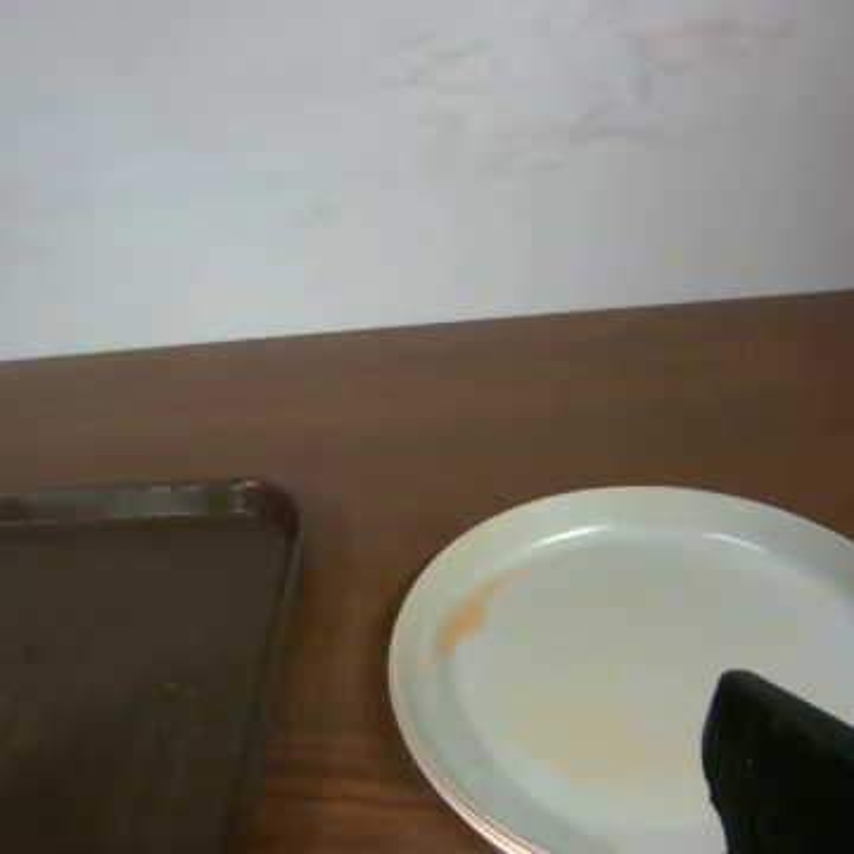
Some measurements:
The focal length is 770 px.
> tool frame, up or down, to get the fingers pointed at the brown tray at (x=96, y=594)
Down.
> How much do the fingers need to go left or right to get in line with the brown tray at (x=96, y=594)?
Left 4.7 inches.
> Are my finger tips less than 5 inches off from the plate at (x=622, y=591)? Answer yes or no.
No.
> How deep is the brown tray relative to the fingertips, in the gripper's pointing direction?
9.4 inches.
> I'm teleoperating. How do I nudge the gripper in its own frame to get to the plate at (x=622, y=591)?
Right 4.8 inches / down 5.1 inches / forward 7.7 inches.
